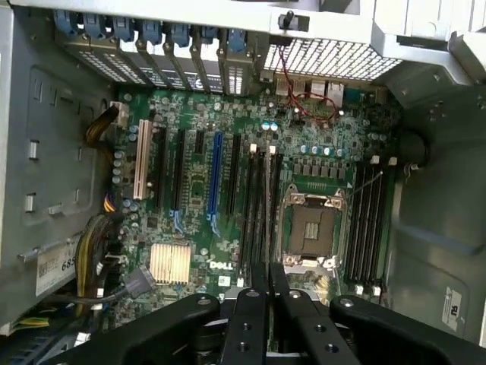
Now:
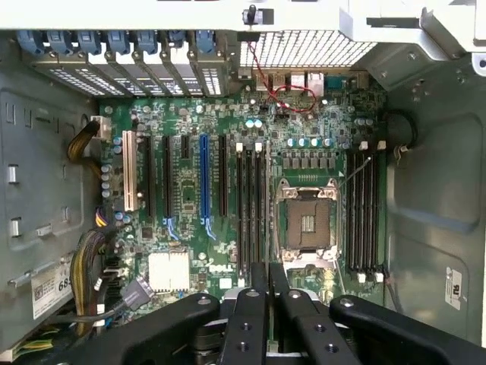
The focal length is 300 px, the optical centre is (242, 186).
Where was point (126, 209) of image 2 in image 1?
[134, 197]
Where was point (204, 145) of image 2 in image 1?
[218, 142]
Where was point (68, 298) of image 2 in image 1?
[70, 279]
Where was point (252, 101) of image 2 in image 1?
[270, 104]
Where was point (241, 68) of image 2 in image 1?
[264, 70]
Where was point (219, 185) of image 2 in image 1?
[229, 184]
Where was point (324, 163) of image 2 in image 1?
[334, 173]
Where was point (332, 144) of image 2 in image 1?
[344, 155]
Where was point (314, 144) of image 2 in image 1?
[327, 153]
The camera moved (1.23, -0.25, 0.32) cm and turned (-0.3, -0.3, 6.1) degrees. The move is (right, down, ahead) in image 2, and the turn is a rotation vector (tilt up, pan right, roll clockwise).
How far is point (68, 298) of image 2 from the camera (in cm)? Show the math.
In image 1: (70, 279)
Lens distortion: small
Without the rotation = (70, 279) rotated by (0.3, 0.3, -6.1) degrees = (83, 295)
Shift in x = 83 − 68 = 15 px
Pixels from centre = 83 − 242 = -159 px
Depth = (focal length × move right − pixels from centre × move ahead) / shift = (300 × 1.23 − (-159) × 0.32) / 15 = (369 − (-50.88)) / 15 = 419.88 / 15 = 28.0 cm
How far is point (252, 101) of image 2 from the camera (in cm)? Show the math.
In image 1: (270, 104)
Lens distortion: small
Without the rotation = (270, 104) rotated by (0.3, 0.3, -6.1) degrees = (263, 100)
Shift in x = 263 − 252 = 11 px
Pixels from centre = 263 − 242 = 21 px
Depth = (focal length × move right − pixels from centre × move ahead) / shift = (300 × 1.23 − 21 × 0.32) / 11 = (369 − 6.72) / 11 = 362.28 / 11 = 32.9 cm
